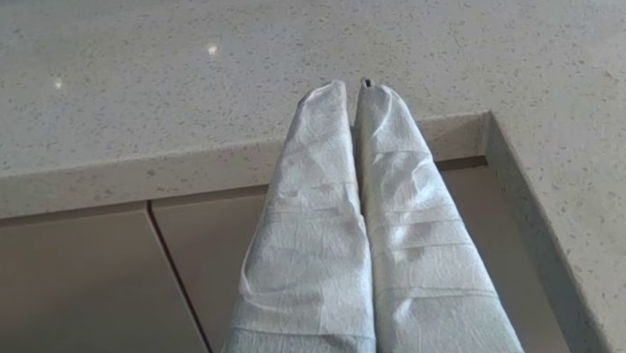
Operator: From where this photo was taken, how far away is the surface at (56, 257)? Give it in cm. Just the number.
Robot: 39.2
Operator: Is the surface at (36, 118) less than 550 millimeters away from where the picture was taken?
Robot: Yes.
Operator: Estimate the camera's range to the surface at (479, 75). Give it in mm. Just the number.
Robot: 374
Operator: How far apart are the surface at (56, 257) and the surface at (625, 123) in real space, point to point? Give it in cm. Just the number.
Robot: 36.6
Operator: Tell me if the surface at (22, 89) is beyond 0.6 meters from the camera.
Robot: No.
